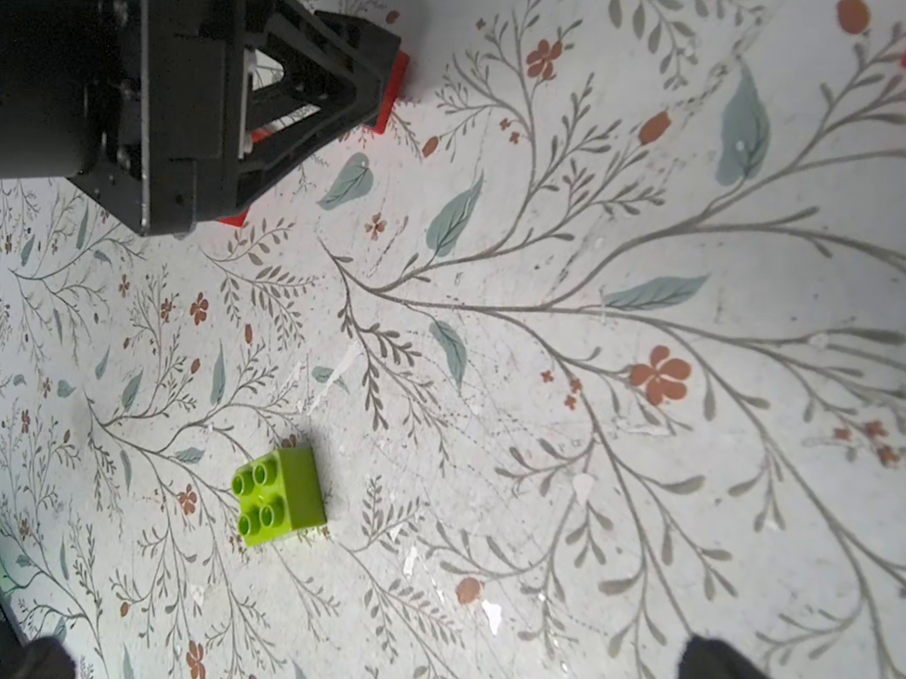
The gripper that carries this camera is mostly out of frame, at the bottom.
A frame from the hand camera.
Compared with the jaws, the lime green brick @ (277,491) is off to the left.
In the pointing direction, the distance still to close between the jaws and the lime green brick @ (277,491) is 0.14 metres.
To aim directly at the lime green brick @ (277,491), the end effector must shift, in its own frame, down.
